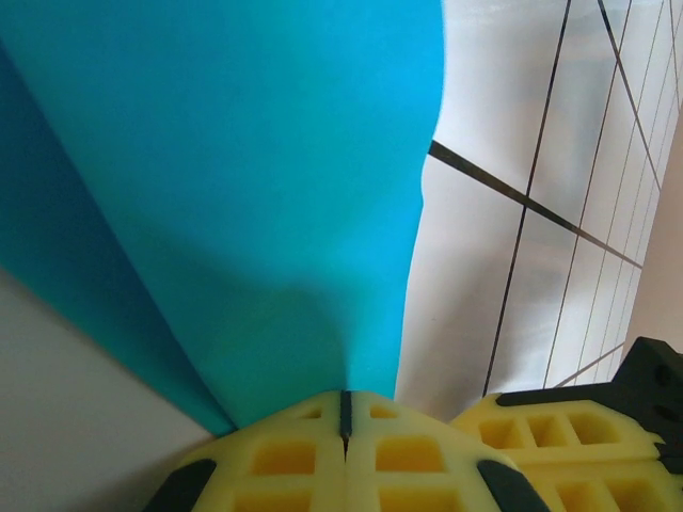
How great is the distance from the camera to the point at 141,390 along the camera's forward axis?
0.200 ft

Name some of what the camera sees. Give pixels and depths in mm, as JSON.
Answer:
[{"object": "teal paper", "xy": [235, 159], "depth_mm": 62}]

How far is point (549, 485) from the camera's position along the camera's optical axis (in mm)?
99

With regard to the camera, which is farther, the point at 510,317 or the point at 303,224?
the point at 510,317

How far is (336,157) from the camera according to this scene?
0.256 feet

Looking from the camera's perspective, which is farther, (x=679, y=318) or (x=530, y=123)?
(x=679, y=318)

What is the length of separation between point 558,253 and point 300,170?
192 mm

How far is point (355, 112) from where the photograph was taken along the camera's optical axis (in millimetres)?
80

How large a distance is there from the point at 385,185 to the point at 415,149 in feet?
0.05

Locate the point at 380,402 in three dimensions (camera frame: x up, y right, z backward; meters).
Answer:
(-0.028, 0.008, -0.083)

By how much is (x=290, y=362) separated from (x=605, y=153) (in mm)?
266

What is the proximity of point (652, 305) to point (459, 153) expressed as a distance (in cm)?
62.7

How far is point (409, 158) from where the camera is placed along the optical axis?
9.8cm

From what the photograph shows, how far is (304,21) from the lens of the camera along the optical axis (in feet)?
0.22

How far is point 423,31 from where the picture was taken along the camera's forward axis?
92 mm

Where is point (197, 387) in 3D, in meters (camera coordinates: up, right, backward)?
(-0.020, -0.022, -0.067)

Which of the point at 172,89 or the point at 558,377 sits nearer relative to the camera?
the point at 172,89

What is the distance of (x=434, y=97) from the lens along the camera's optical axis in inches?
3.99
